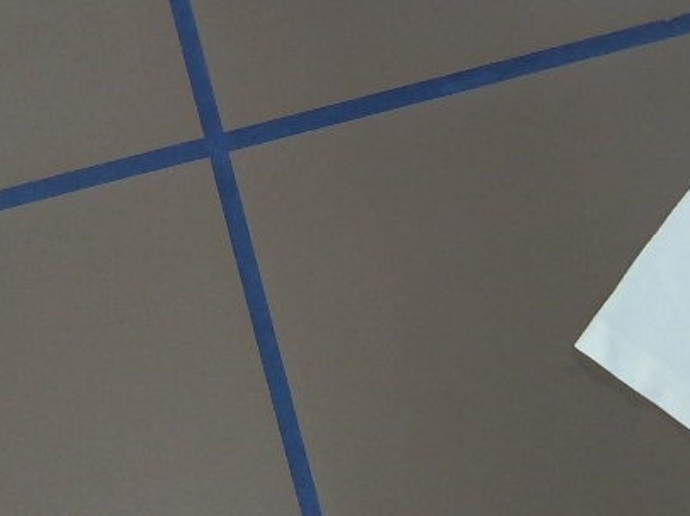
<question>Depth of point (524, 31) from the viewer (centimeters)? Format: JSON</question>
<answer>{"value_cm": 38.8}</answer>
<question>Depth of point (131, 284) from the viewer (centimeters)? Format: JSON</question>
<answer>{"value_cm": 39.9}</answer>
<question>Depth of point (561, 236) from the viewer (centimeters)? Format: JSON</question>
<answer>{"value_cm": 38.6}</answer>
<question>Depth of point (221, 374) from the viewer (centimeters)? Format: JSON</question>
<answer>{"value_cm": 39.7}</answer>
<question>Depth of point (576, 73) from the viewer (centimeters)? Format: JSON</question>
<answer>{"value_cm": 38.6}</answer>
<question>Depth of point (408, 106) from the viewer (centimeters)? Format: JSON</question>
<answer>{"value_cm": 39.1}</answer>
